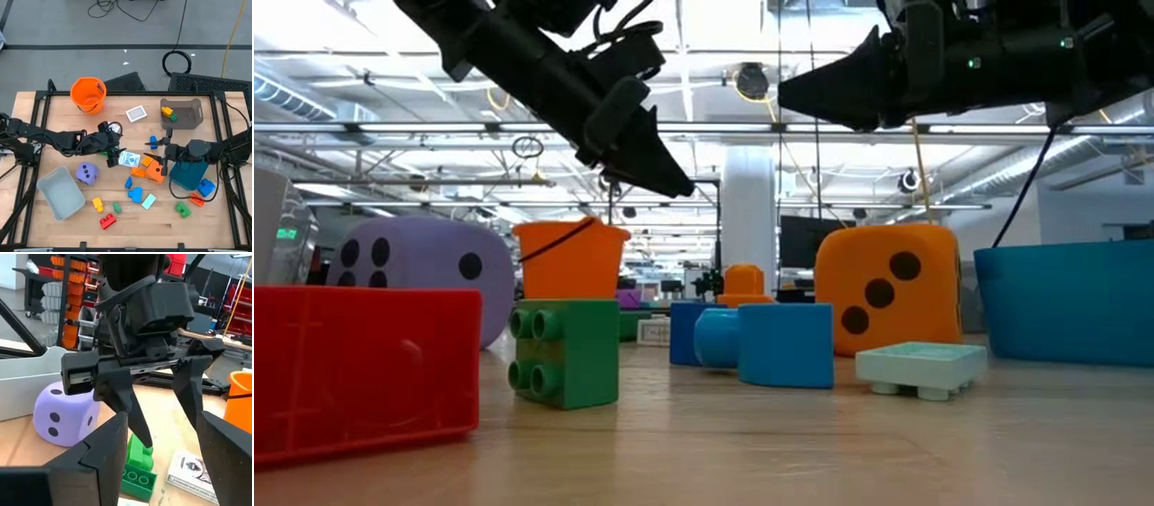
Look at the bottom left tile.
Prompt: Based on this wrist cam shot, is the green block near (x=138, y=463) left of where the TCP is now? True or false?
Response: true

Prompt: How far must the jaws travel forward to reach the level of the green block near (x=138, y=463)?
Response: About 6.4 inches, forward only.

